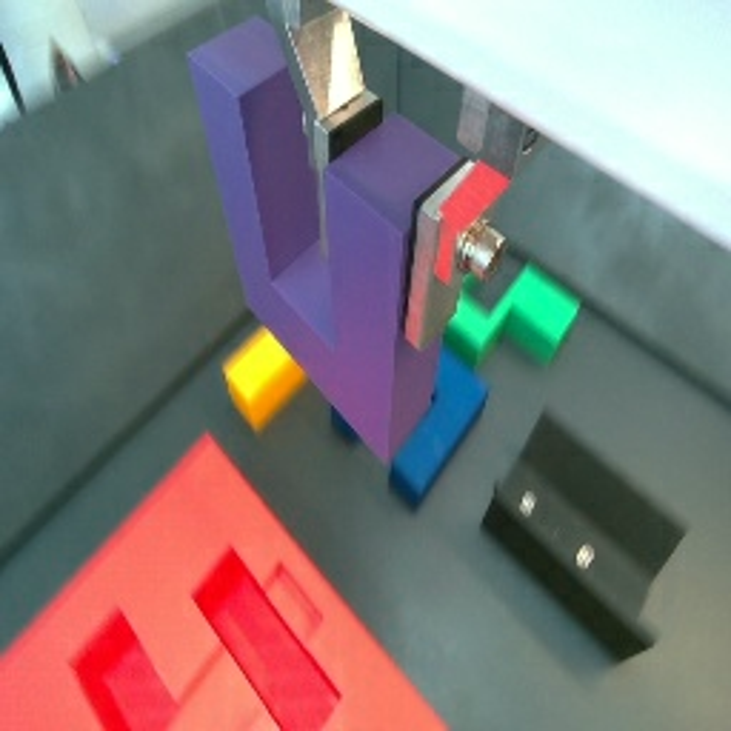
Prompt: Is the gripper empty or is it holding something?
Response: Holding something

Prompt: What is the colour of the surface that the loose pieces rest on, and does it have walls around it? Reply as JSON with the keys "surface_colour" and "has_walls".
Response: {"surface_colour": "dark grey", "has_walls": true}

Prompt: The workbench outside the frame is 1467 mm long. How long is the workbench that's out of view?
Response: The workbench is 1467 mm long.

Prompt: is the surface at (227, 392) closer than 11 inches to the camera
Return a boolean.
Response: False

Prompt: In this picture, how far from the camera is the blue block at (444, 446)? Tell me briefly.
Response: About 14.4 inches from the camera.

Prompt: depth of the fixture at (586, 529)
Tell me briefly.
Response: 14.1 inches.

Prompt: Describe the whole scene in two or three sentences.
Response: A metal gripper holds a purple U-shaped block above a dark grey surface with raised walls. Below it lie yellow, blue and green pieces and a black bracket-like part with two shiny metal spots. A red board with recessed slots fills the lower left corner.

